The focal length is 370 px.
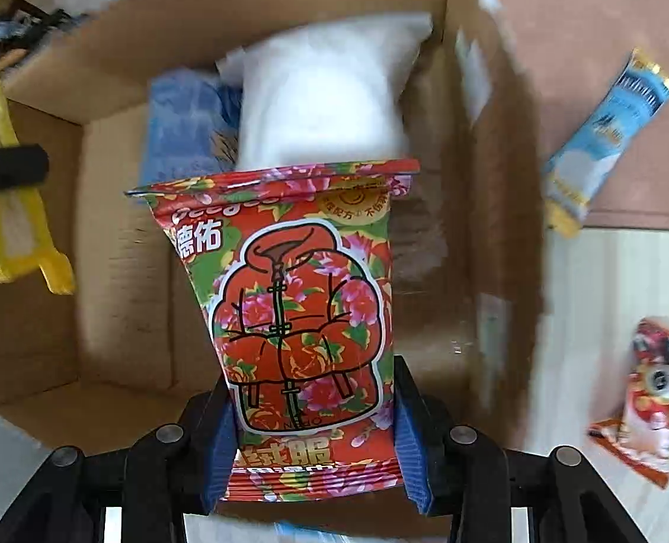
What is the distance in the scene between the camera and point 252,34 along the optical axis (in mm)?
186

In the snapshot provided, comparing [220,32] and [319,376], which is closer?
[319,376]

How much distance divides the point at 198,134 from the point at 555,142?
0.738ft

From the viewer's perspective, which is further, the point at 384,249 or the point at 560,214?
the point at 560,214

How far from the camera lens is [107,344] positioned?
255 mm

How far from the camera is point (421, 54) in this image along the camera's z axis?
7.86 inches

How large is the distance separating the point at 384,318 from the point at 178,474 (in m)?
0.064

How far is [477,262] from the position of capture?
178 millimetres

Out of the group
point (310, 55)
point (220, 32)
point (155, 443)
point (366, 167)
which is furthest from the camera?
point (220, 32)

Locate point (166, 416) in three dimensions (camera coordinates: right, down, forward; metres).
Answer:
(-0.107, 0.094, 0.204)

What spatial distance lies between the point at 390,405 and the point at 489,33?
13.6 centimetres

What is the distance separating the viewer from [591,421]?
192 mm

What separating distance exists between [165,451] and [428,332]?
6.59 inches

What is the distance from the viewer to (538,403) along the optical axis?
7.93 inches

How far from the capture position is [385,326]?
0.098 metres

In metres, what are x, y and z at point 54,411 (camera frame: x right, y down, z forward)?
(-0.197, 0.101, 0.188)

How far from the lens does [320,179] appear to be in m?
0.092

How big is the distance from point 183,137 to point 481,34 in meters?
0.172

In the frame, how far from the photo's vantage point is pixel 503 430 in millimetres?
119

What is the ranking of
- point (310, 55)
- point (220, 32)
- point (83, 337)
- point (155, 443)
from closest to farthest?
point (155, 443)
point (310, 55)
point (220, 32)
point (83, 337)

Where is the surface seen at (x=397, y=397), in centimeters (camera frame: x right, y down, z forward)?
(1.8, 3.5, 9.8)

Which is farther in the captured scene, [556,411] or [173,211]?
[556,411]

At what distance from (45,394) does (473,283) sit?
0.325 m
